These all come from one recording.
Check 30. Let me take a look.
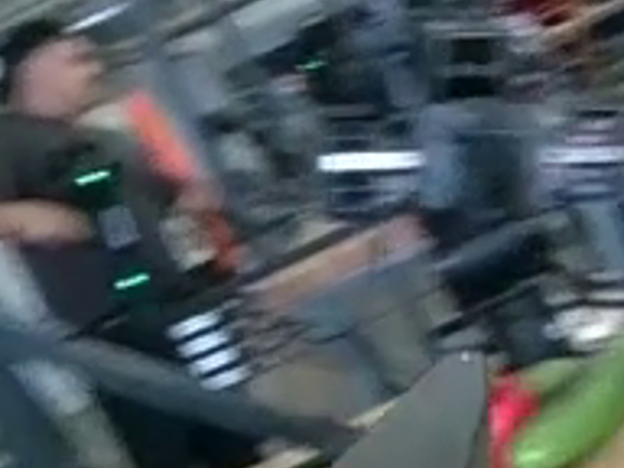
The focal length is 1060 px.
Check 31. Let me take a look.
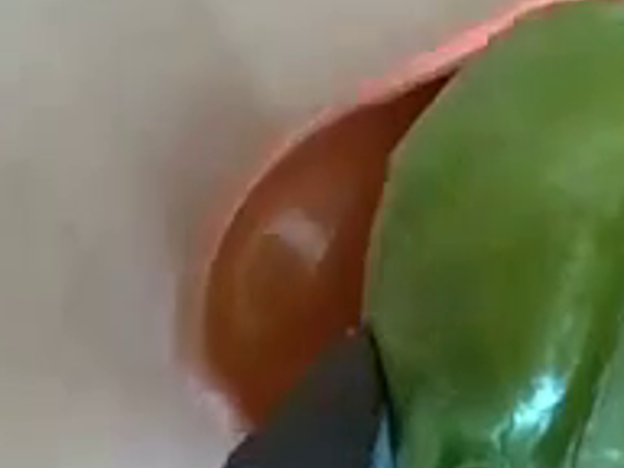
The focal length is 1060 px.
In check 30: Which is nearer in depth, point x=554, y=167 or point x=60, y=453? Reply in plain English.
Point x=554, y=167 is in front.
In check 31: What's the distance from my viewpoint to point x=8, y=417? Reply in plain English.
20.9 centimetres or so.
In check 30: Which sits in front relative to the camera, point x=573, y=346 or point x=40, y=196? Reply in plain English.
Point x=573, y=346 is closest.
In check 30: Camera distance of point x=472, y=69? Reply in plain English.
Approximately 62.3 centimetres.
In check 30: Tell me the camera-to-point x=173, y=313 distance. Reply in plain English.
I'd say 255.8 centimetres.
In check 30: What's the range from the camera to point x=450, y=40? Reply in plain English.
Roughly 63.8 centimetres from the viewpoint.
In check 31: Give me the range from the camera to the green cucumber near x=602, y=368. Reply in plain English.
Roughly 8.1 centimetres.
